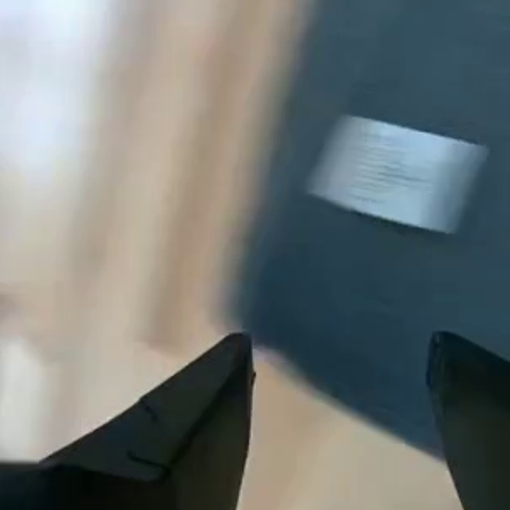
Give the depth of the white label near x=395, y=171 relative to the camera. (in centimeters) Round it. 16 centimeters
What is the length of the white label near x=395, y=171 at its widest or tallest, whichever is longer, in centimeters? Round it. 5 centimeters
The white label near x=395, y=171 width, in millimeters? 27 millimeters
